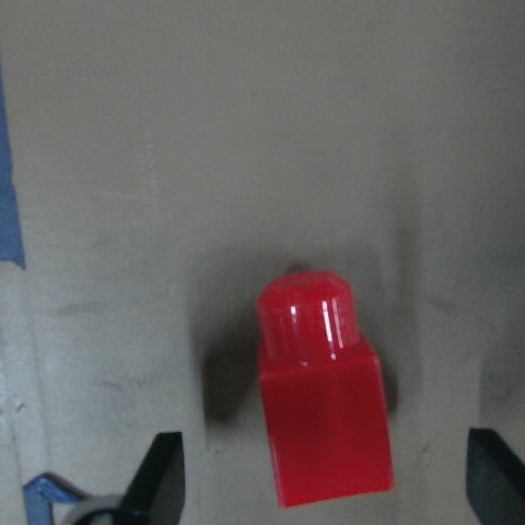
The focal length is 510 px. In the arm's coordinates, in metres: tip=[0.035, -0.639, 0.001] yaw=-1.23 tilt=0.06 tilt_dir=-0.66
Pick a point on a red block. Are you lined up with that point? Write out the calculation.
Red block: at (321, 383)
Where the gripper would land: (322, 445)
Offset right in the picture ≈ -0.005 m
Offset up in the picture ≈ 0.029 m
Picture right, in the arm's axes = (cos(yaw), sin(yaw)) = (cos(-1.23), sin(-1.23)) = (0.334, -0.942)
Picture up, in the arm's axes = (-sin(yaw), cos(yaw)) = (0.942, 0.334)
Move = offset right · picture right + offset up · picture up = -0.005 · (0.334, -0.942) + 0.029 · (0.942, 0.334) = (0.026, 0.014) m
Goal = tip + move = (0.035, -0.639) + (0.026, 0.014) = (0.061, -0.625) m
Length of the move = √(0.026² + 0.014²) = 0.030 m
Lined up (within 0.02 m)? 0.030 ≥ 0.02, so no
